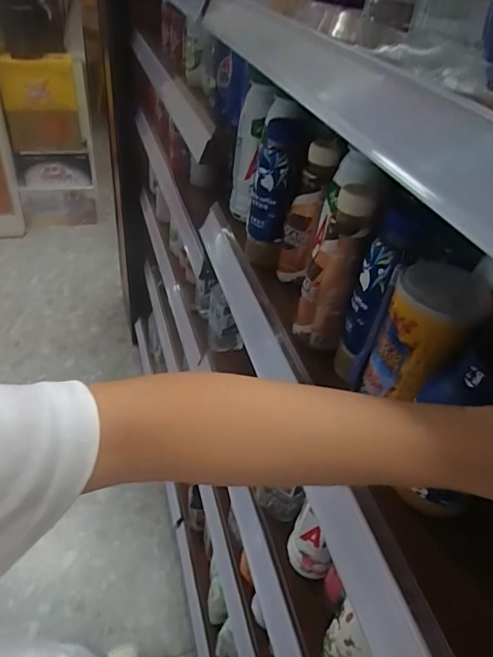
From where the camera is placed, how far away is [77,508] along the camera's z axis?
4.651ft

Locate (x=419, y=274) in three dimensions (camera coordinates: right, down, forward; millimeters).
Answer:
(127, -39, 348)

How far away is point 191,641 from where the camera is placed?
1.243 m

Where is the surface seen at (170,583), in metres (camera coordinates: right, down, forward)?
(-0.216, 0.720, 1.343)

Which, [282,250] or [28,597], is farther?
[28,597]

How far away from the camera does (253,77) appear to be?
571 mm

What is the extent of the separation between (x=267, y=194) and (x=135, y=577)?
4.065 feet

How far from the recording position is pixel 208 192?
112.1 centimetres

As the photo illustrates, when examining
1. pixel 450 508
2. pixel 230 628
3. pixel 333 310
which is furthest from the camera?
pixel 230 628

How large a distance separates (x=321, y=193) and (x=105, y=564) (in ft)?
4.189

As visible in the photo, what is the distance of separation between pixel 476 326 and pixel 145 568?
1357mm

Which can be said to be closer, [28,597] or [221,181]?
[221,181]

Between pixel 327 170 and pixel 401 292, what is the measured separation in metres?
0.192

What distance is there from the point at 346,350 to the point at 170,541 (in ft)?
3.988

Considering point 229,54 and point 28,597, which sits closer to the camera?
point 229,54

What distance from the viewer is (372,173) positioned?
16.04 inches

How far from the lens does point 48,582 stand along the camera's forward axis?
1.278 metres

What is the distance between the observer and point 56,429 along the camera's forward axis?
23.5 centimetres

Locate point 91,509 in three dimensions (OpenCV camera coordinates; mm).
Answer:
(-469, 546, 1435)

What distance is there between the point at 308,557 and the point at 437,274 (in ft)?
1.274

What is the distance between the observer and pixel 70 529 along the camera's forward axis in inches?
54.07

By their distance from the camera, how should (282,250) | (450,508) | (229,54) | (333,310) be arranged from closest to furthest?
1. (450,508)
2. (333,310)
3. (282,250)
4. (229,54)

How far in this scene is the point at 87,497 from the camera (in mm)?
1447
